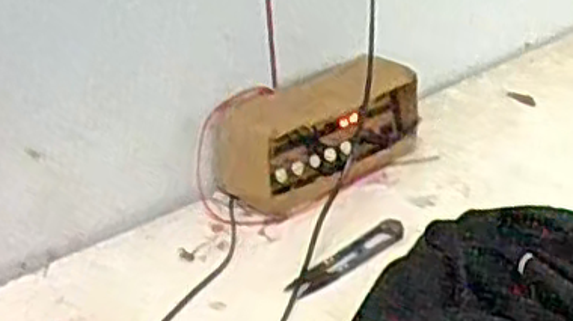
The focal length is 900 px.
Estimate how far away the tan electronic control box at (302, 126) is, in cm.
78.5
